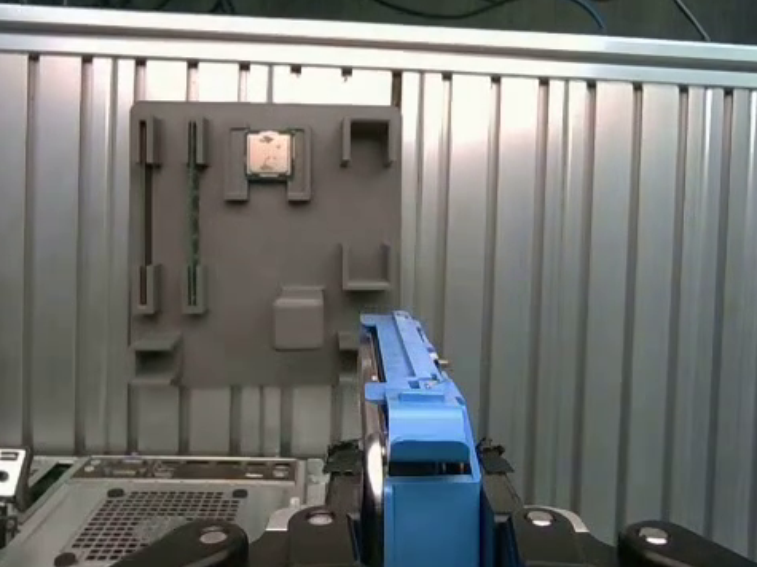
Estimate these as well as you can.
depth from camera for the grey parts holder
Approx. 48.6 centimetres
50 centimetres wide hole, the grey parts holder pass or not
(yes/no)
Yes
